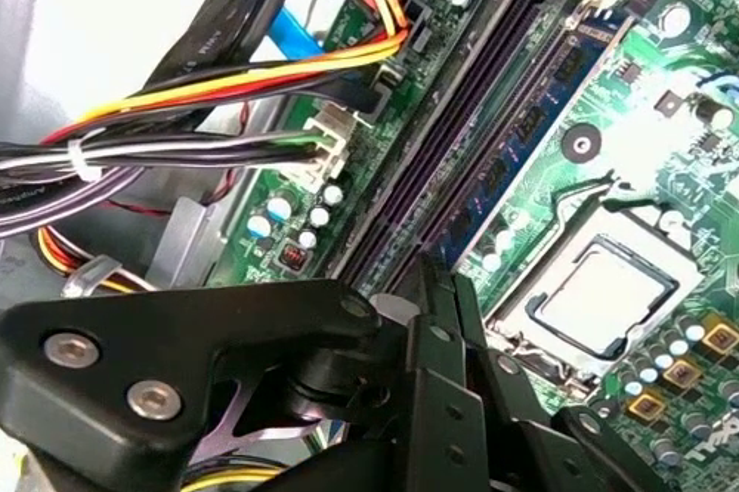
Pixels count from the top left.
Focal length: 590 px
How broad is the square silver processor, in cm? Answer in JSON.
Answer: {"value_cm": 5.5}
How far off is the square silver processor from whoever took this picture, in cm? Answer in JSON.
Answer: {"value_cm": 19.2}
